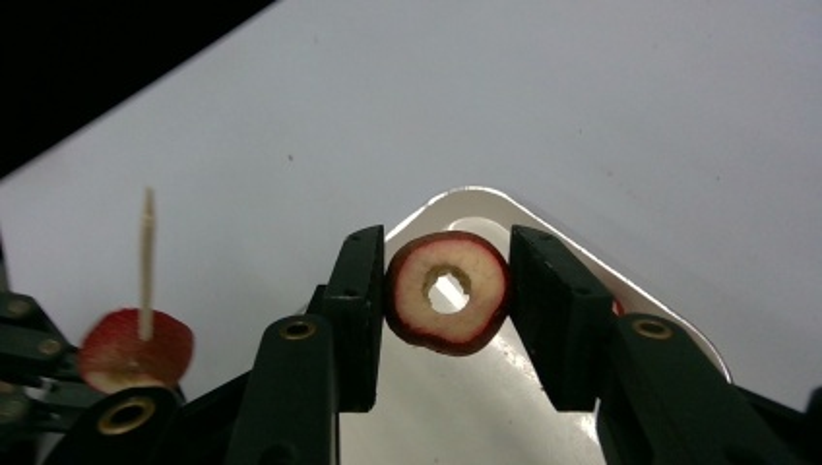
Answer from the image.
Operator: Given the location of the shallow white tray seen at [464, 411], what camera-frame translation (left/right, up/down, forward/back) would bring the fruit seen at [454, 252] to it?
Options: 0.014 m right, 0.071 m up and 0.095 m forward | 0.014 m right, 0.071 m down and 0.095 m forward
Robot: 0.014 m right, 0.071 m down and 0.095 m forward
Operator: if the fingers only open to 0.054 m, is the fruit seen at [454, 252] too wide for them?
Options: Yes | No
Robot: No
